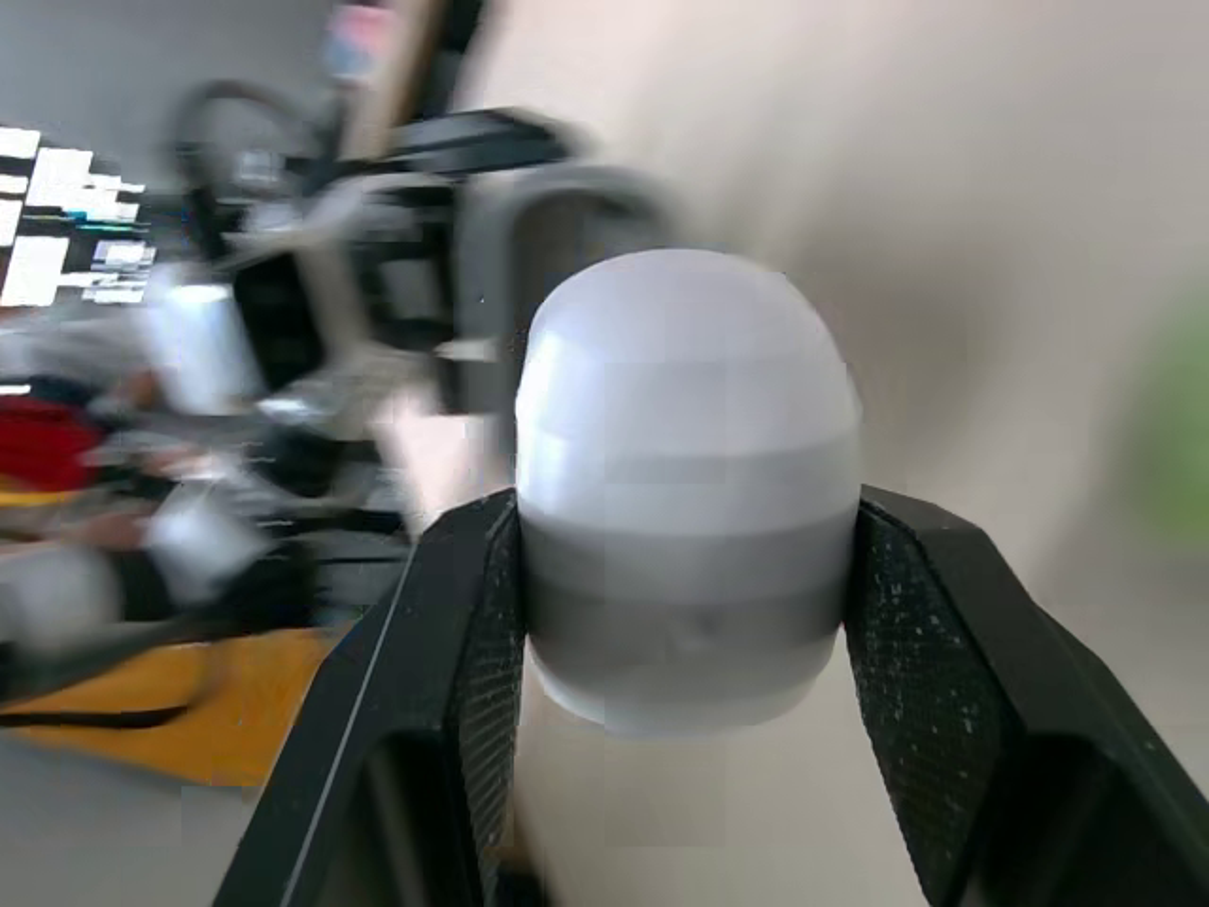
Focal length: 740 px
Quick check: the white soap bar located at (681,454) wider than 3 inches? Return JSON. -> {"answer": false}
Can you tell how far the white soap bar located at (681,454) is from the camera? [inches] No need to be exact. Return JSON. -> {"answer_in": 3}
